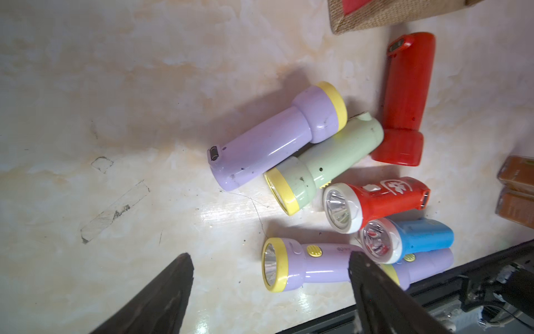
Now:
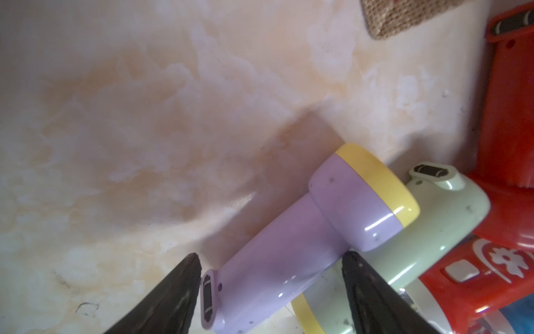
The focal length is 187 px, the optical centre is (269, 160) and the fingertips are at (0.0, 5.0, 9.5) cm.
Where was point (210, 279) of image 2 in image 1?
[217, 147]
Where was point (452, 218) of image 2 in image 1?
[363, 132]
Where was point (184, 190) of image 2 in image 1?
[210, 86]
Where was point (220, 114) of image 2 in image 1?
[245, 44]
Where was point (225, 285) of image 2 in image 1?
[228, 148]
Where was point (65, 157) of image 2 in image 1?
[140, 35]
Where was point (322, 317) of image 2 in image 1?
[287, 175]
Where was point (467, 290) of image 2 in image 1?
[373, 195]
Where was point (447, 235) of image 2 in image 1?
[360, 144]
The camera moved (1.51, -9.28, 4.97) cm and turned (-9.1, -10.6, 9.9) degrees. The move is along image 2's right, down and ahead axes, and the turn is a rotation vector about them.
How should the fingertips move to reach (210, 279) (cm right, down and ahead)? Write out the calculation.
In image 1: (217, 147)
Lens distortion: small
With the camera's turn undone = (217, 147) rotated by (9.1, 10.6, -9.9) degrees = (248, 124)
Shift in y = 124 - 279 = -155 px
Pixels from centre = 124 - 160 = -36 px
Depth = (focal length · move down - pixels from centre · move ahead) / shift = (187 · (-9.28) - (-36) · 4.97) / (-155) = (-1735.36 - (-178.92)) / (-155) = -1556.44 / (-155) = 10.0 cm
Right of the camera ≈ -3.2 cm
Down from the camera ≈ 5.9 cm
Offset = (right, down, depth) - fingertips = (-3.2, 5.9, 10.0) - (0.0, 5.0, 9.5) = (-3.2, 0.9, 0.5) cm
Between the fingers? maybe
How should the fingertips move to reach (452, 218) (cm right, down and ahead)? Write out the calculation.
In image 1: (363, 132)
Lens distortion: small
With the camera's turn undone = (363, 132) rotated by (9.1, 10.6, -9.9) degrees = (407, 73)
Shift in y = 73 - 218 = -145 px
Pixels from centre = 73 - 160 = -87 px
Depth = (focal length · move down - pixels from centre · move ahead) / shift = (187 · (-9.28) - (-87) · 4.97) / (-145) = (-1735.36 - (-432.39)) / (-145) = -1302.97 / (-145) = 9.0 cm
Right of the camera ≈ 8.9 cm
Down from the camera ≈ 2.6 cm
Offset = (right, down, depth) - fingertips = (8.9, 2.6, 9.0) - (0.0, 5.0, 9.5) = (8.9, -2.4, -0.5) cm
Between the fingers? no
